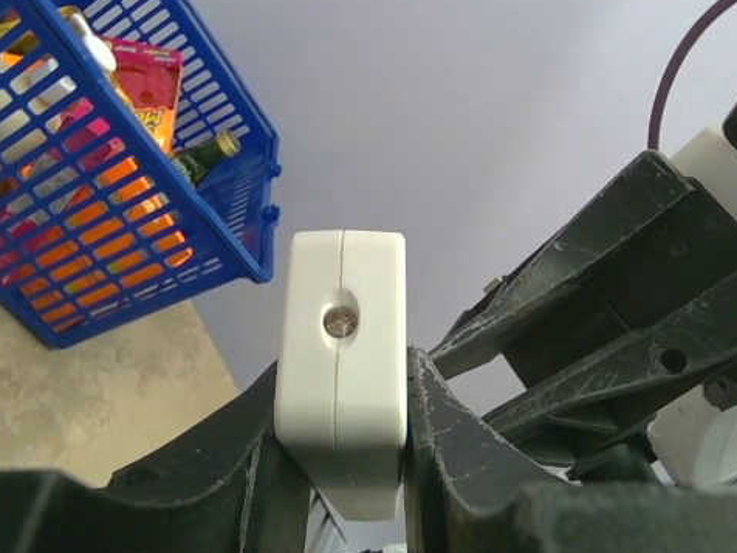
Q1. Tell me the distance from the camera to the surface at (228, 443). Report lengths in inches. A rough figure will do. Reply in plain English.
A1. The camera is 3 inches from the surface at (228, 443).

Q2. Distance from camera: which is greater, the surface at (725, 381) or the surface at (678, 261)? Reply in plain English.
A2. The more distant is the surface at (725, 381).

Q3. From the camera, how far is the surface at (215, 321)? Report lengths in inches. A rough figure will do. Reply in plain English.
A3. Maybe 34 inches.

